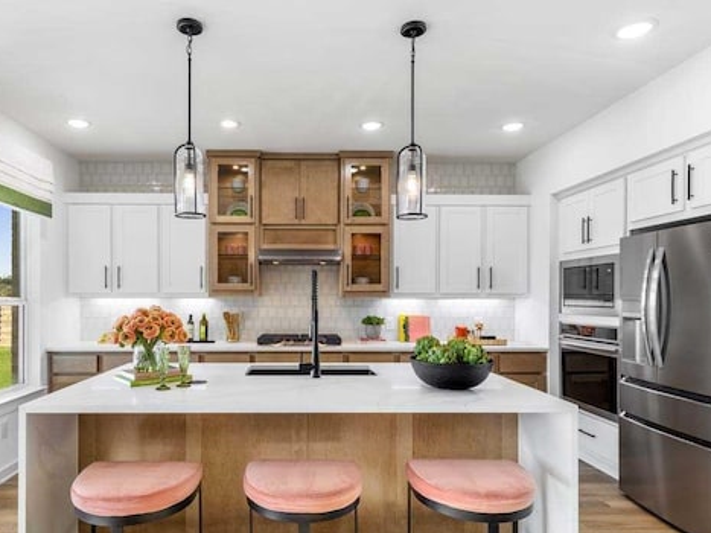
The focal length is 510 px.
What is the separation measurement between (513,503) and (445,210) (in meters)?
3.48

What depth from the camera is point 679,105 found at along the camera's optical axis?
10.3 ft

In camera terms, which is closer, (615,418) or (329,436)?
(329,436)

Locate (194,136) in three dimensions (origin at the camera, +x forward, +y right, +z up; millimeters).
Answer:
(4212, -1352, 1085)

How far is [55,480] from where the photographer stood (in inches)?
80.1

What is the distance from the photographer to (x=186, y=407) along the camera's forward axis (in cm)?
186

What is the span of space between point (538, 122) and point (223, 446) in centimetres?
333

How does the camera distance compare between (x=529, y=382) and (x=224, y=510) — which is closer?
(x=224, y=510)

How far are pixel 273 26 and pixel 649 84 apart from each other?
236 cm

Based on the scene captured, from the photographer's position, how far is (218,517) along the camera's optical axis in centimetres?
228

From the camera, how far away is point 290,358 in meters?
4.39

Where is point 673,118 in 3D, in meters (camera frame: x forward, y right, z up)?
(3.18, 1.82, 0.85)

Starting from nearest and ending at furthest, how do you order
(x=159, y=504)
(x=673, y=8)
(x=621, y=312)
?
(x=159, y=504) < (x=673, y=8) < (x=621, y=312)

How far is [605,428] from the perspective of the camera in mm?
3915

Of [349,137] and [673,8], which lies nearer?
[673,8]

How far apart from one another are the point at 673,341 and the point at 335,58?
2446 millimetres

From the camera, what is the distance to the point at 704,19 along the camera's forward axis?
267 centimetres

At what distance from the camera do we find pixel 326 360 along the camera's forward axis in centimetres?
441

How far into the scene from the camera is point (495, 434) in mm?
2416

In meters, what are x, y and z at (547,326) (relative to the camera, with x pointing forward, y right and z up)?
(4.64, 1.66, -0.53)

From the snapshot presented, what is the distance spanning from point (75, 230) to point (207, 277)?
4.27 feet

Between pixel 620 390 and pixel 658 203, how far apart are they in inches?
47.8

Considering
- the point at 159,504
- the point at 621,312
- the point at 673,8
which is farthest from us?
the point at 621,312
